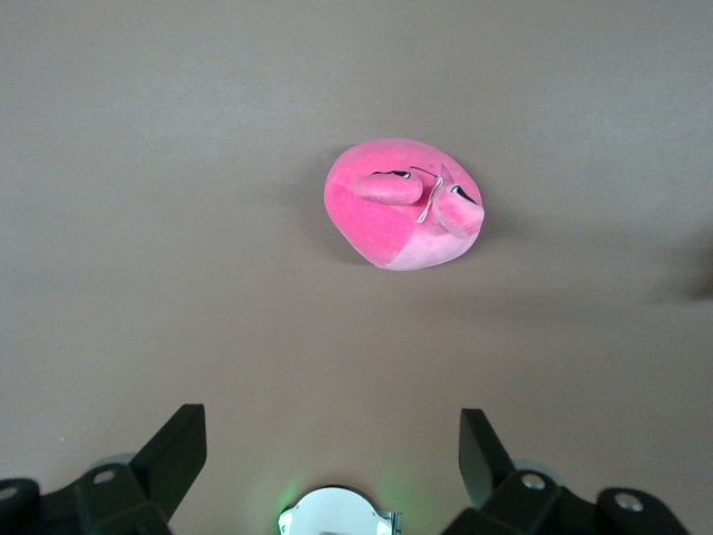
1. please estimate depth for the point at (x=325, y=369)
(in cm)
63.8 centimeters.
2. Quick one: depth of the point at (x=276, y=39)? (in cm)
52.8 centimeters.
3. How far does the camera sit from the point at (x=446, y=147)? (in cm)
54.6 centimeters.
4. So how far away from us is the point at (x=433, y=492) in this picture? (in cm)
67.9 centimeters.
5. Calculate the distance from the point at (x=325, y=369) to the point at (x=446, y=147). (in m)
0.353 meters.
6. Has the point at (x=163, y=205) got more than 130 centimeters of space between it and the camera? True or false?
False.
